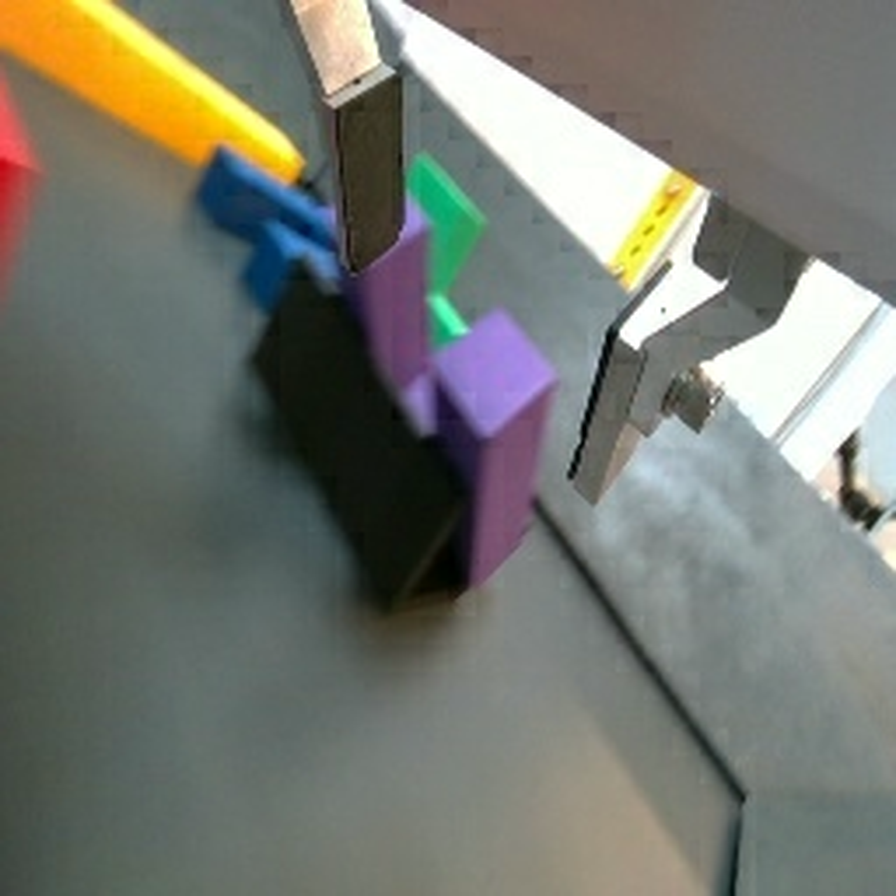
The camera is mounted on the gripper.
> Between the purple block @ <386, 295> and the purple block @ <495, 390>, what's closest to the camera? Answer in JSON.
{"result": "purple block @ <495, 390>"}
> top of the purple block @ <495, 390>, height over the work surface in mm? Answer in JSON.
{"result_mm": 91}
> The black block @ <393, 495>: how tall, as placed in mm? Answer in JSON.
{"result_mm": 46}
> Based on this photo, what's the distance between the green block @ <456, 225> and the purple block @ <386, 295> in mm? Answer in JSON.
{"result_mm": 209}
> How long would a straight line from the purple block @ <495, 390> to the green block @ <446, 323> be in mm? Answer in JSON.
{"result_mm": 234}
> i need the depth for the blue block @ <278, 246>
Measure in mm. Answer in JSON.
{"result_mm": 300}
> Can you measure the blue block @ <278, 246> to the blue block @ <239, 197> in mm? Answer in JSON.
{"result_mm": 59}
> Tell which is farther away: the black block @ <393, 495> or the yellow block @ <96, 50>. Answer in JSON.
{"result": "yellow block"}
